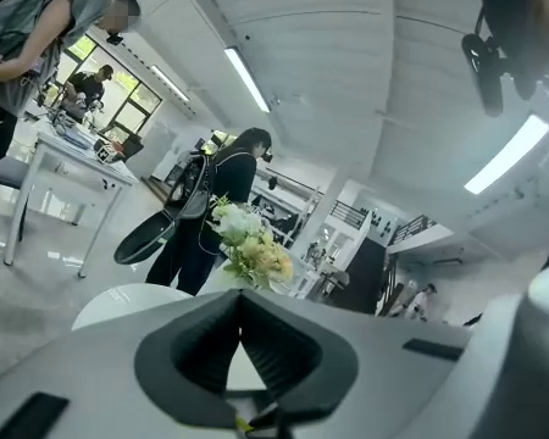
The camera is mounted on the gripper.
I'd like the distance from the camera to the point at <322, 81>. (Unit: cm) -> The depth is 196.8 centimetres.
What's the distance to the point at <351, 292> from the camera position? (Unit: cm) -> About 514.3 centimetres.
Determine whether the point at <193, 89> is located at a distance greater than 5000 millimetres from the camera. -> Nope
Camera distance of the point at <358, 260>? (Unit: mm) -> Estimated at 6557 millimetres.
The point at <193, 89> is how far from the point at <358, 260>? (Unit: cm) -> It's about 723.9 centimetres.
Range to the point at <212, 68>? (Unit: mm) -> Depth: 2532 millimetres.
